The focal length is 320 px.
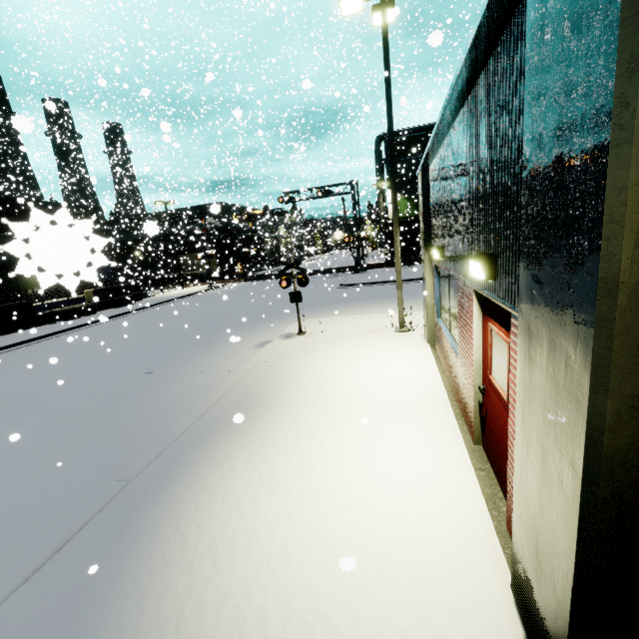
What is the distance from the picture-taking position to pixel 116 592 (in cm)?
325

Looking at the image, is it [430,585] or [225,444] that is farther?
[225,444]

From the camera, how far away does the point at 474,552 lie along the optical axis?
3.24 m

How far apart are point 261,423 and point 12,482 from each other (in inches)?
175

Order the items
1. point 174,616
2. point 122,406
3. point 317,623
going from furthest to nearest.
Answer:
1. point 122,406
2. point 174,616
3. point 317,623

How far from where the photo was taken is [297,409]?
6512 mm

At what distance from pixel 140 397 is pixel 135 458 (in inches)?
129

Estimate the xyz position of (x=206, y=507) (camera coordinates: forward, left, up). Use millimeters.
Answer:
(4227, 1499, -2490)

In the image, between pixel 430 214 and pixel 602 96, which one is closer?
pixel 602 96

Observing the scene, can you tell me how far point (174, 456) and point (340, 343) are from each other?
6162 mm

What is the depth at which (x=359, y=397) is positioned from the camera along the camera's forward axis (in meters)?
6.73

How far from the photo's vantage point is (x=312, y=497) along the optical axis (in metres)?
4.20

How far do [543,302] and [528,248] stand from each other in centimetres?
40

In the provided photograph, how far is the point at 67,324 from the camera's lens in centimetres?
2106

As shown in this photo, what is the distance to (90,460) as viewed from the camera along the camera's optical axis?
6.06m

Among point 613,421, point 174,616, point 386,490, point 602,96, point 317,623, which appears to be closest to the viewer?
point 602,96

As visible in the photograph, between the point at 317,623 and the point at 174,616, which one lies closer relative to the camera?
the point at 317,623

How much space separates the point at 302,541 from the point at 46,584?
2.76 meters

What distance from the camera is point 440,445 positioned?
491 cm

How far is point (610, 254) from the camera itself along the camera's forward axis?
1.33m

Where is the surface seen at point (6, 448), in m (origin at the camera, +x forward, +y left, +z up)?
(6.86, 6.72, -2.78)

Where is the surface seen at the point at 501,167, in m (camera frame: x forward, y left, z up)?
(3.09, -1.76, 1.47)

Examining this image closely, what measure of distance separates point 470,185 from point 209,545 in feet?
18.1
